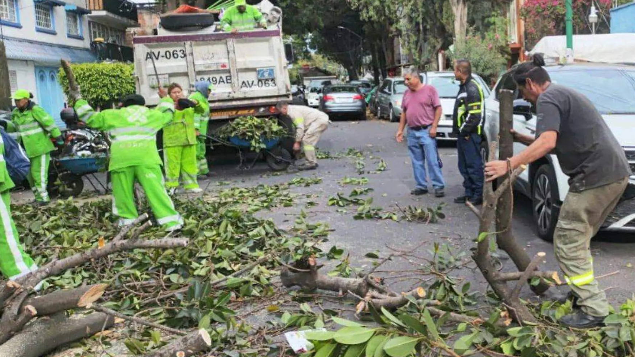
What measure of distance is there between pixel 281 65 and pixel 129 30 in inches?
722

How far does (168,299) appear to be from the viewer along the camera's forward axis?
193 inches

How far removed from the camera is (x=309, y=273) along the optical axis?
4.75 meters

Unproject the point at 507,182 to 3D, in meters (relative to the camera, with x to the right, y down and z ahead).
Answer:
(1.17, 0.02, 3.96)

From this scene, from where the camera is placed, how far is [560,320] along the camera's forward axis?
4.07 meters

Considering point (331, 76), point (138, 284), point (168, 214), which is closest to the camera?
point (138, 284)

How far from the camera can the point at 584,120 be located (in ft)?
13.9

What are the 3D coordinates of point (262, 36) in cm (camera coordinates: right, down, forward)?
(-101, -262, 1197)

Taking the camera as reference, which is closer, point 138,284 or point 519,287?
point 519,287

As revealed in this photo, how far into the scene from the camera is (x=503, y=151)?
166 inches

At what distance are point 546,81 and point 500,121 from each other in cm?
49

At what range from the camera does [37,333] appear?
378 centimetres

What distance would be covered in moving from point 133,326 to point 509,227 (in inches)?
104

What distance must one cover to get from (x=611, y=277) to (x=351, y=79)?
51.9 m

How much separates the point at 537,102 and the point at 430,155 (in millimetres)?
4400

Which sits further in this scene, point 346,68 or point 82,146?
point 346,68

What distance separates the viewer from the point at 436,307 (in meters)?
4.19

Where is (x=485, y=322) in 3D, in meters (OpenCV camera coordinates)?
(1.04, 0.89, 4.01)

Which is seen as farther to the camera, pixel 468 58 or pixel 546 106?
pixel 468 58

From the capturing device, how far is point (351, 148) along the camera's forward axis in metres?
15.3

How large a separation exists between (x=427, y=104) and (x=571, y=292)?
15.8 feet

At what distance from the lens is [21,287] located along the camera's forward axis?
12.5 ft

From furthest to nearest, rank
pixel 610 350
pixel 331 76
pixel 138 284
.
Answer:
pixel 331 76, pixel 138 284, pixel 610 350
